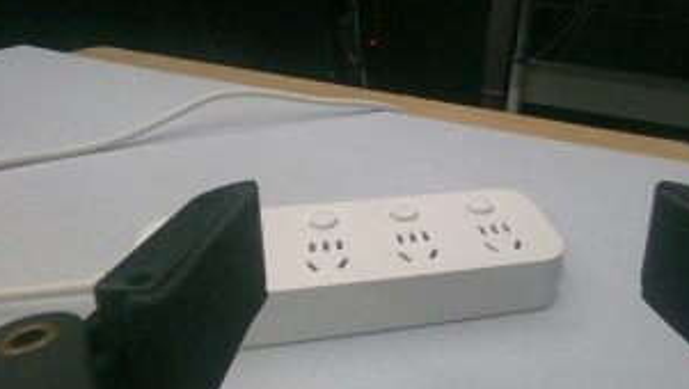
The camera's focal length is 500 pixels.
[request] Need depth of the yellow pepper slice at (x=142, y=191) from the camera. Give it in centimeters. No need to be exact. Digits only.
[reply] No yellow pepper slice in this image.
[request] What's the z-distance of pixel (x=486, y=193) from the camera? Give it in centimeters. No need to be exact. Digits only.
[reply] 28
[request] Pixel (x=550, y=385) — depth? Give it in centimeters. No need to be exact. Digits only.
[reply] 20
